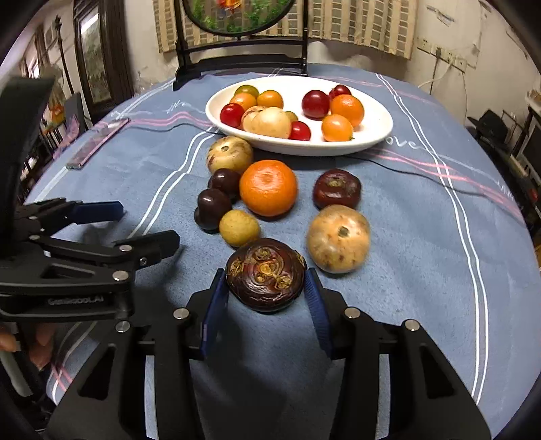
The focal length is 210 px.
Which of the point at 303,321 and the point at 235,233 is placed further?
the point at 235,233

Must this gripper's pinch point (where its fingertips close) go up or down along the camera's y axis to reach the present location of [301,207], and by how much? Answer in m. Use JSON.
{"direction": "up", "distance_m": 0.047}

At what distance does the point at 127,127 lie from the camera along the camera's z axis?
30.4 centimetres

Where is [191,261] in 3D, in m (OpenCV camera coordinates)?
(-0.055, 0.029, 0.142)

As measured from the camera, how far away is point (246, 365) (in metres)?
0.10

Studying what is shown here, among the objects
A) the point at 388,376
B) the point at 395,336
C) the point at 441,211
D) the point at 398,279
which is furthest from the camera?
the point at 441,211

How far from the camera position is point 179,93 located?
1.310 ft

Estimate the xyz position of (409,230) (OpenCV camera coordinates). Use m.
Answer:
(0.120, 0.008, 0.147)

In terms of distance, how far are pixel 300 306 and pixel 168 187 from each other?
0.16 metres

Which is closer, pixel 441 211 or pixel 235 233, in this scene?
pixel 235 233

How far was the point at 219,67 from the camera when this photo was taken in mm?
447

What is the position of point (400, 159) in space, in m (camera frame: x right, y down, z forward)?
(0.158, -0.074, 0.204)

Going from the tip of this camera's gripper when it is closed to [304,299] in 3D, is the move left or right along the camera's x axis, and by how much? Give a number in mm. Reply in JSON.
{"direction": "right", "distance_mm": 22}

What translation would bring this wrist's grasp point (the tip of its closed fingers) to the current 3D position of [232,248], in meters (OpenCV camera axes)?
(-0.027, -0.017, 0.018)

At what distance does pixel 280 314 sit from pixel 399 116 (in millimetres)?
359

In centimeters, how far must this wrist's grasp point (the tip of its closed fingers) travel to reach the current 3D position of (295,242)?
3.3

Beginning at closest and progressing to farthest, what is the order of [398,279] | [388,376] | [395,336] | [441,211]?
[395,336] → [388,376] → [398,279] → [441,211]

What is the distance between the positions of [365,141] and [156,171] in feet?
0.74

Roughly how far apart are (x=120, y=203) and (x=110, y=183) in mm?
72

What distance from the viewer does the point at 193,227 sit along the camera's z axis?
0.16 metres

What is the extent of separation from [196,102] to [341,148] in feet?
0.97

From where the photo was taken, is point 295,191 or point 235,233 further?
point 295,191

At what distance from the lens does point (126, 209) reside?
17.6cm

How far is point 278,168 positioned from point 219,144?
0.07 m

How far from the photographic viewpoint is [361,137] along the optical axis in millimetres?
224

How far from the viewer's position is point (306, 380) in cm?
9.0

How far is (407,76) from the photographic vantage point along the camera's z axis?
0.71 metres
